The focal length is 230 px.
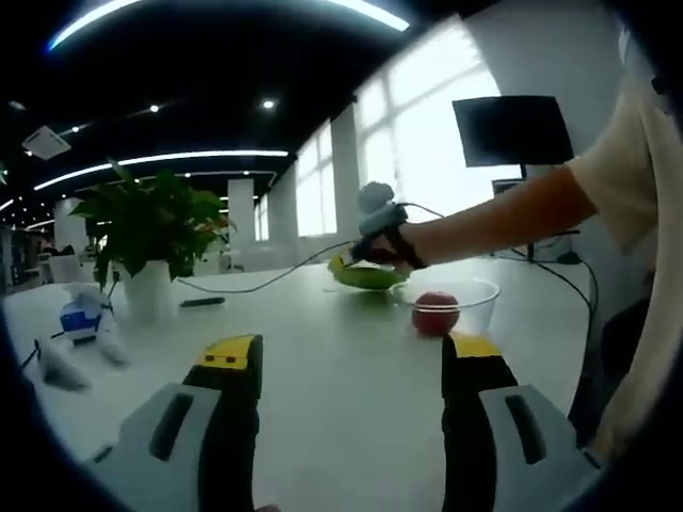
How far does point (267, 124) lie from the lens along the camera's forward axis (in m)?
3.141

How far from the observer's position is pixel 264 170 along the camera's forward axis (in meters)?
4.924

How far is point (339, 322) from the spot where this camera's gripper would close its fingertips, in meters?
0.262

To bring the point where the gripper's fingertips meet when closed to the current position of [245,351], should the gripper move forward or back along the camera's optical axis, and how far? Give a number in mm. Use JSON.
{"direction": "back", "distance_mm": 38}

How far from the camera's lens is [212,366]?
70mm

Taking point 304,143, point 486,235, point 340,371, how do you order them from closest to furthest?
point 340,371
point 486,235
point 304,143

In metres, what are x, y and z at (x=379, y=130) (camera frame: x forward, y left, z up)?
(2.171, -0.322, 1.204)

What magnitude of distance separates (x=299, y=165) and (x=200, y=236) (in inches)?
165.85

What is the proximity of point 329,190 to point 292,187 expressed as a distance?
1701mm

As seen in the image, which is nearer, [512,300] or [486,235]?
[486,235]

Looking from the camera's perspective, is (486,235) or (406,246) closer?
(486,235)

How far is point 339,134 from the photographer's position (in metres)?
2.819

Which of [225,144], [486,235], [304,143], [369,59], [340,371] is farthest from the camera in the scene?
[304,143]

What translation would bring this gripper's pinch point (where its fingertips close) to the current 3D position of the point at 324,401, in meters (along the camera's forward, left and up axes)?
(0.044, 0.019, -0.093)

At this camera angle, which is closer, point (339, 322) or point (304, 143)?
point (339, 322)

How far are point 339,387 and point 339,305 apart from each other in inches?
11.07

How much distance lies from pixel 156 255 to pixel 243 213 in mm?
5213

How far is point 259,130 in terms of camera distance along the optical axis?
326.5 centimetres

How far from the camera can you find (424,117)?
64.94 inches

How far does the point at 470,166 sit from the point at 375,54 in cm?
217.0

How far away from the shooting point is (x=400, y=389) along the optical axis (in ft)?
0.585

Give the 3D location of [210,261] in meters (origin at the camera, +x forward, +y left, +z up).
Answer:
(2.526, 1.790, -0.230)

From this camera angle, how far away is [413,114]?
1.747 meters

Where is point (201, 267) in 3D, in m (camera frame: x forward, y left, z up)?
(2.483, 1.932, -0.302)

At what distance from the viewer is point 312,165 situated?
3730mm

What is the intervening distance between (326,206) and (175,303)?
9.847 feet

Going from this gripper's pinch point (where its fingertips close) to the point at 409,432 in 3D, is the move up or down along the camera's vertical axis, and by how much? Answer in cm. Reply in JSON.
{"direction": "down", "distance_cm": 9.1}
